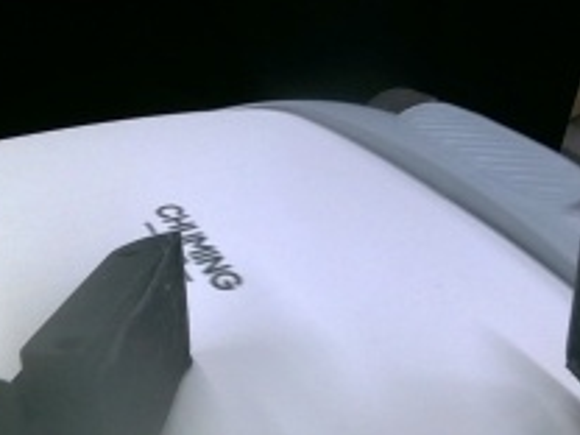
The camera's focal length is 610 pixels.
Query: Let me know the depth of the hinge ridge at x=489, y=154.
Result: 17.2 centimeters
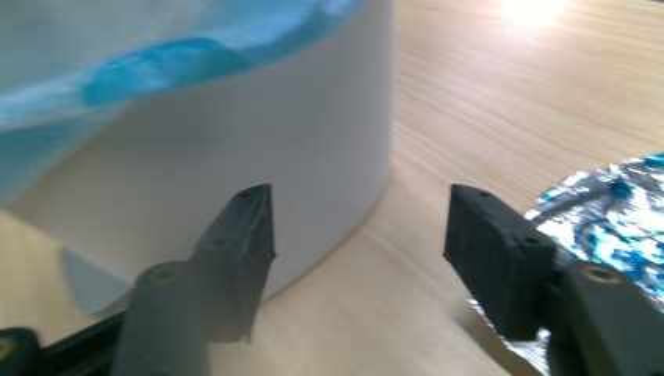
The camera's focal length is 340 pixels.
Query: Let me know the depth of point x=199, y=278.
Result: 6.6 centimeters
